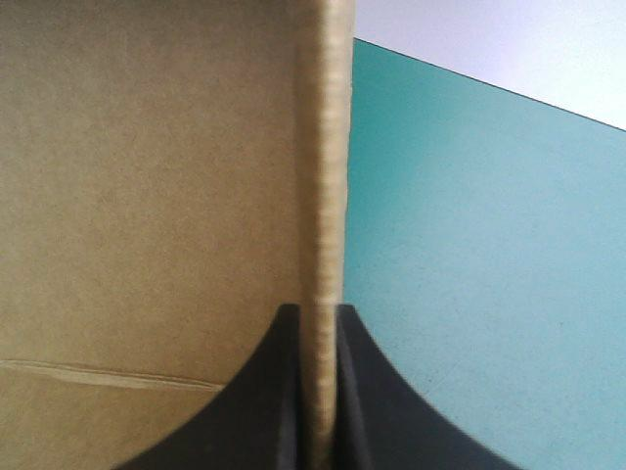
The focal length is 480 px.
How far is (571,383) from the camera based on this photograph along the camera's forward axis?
38.0 cm

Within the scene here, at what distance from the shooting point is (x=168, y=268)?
168mm

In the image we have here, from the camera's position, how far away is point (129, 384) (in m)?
0.181

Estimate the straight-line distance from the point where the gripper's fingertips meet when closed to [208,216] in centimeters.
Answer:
6.2

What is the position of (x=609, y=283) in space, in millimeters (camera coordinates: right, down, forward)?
(252, 60, 413)

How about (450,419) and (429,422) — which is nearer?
(429,422)

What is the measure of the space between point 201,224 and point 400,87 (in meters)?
0.428

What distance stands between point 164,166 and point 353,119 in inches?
15.18

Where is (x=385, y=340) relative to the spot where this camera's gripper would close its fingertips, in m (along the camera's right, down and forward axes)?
(0.061, 0.076, 0.286)

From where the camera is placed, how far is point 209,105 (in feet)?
0.509

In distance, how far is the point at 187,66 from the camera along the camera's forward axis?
154 mm

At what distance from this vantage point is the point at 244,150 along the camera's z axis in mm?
156

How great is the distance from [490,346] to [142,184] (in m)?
0.334

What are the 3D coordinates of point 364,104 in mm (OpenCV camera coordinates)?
(58, -119, 534)

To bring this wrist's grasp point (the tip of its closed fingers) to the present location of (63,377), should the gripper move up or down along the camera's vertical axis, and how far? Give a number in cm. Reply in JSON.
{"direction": "down", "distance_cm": 3.0}

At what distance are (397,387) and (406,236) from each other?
37.7cm

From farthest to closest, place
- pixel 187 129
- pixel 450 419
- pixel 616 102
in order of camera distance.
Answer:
pixel 616 102 → pixel 450 419 → pixel 187 129

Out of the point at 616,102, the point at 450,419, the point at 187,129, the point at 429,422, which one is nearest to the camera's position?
the point at 429,422

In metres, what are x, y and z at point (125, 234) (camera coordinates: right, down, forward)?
(-0.064, 0.008, 0.167)

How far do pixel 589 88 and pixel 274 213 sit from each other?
481mm

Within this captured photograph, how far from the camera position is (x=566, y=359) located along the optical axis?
38.8 centimetres

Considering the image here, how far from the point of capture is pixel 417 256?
0.442m

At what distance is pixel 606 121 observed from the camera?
0.491 metres

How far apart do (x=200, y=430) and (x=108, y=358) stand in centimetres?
12.8

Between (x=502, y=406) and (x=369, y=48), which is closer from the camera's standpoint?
(x=502, y=406)

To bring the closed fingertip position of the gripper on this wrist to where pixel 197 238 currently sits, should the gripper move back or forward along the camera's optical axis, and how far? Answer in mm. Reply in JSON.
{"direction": "forward", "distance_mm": 42}

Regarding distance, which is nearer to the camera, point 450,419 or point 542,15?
point 450,419
